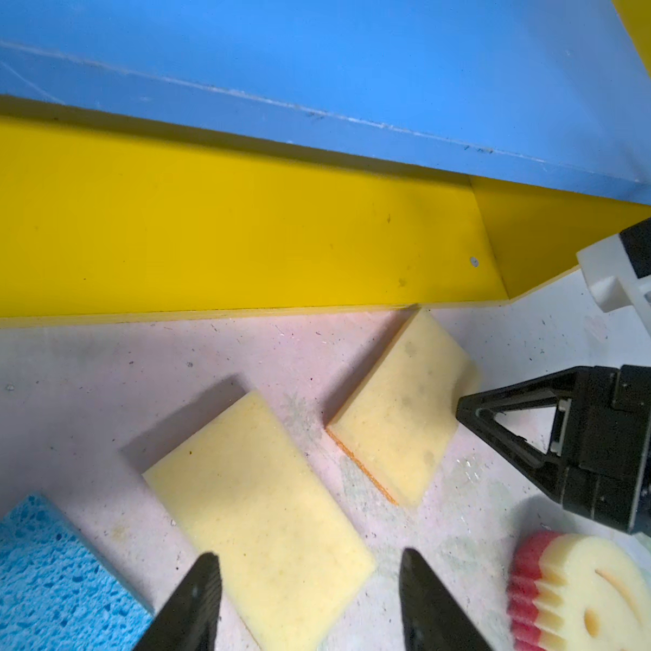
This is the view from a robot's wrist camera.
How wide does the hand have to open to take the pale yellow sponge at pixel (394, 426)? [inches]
2.9 in
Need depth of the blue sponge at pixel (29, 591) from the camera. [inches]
5.9 in
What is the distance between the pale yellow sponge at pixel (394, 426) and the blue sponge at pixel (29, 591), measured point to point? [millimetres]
200 mm
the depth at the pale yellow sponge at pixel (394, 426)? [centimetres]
24.2 cm
